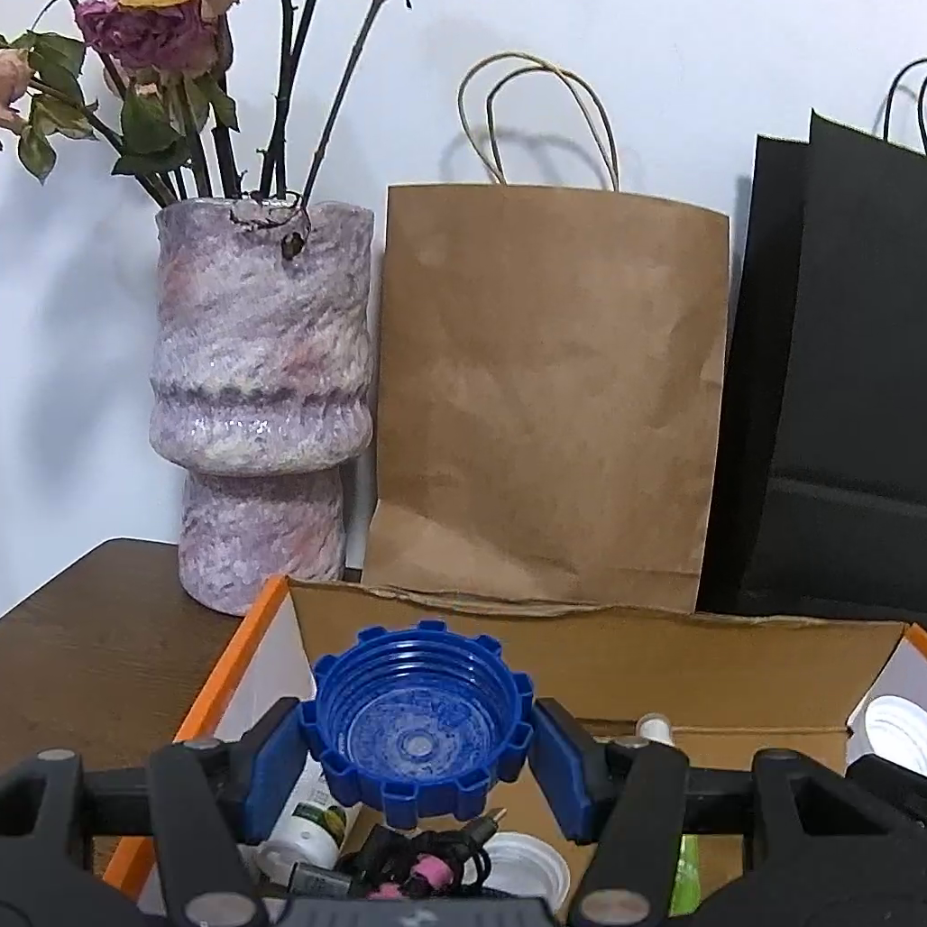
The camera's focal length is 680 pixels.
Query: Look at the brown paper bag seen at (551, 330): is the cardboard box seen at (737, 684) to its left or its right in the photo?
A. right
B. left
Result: A
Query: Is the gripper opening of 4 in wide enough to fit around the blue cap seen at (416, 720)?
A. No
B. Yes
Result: B
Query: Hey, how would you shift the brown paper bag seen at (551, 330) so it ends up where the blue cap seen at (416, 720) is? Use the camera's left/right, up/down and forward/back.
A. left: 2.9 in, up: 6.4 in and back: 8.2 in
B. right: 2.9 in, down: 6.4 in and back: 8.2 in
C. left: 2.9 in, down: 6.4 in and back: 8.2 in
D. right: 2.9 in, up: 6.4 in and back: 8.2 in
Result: C
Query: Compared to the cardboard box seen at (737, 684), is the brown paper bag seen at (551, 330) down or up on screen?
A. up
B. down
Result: A
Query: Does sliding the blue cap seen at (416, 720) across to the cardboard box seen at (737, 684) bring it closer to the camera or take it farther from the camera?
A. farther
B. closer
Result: A
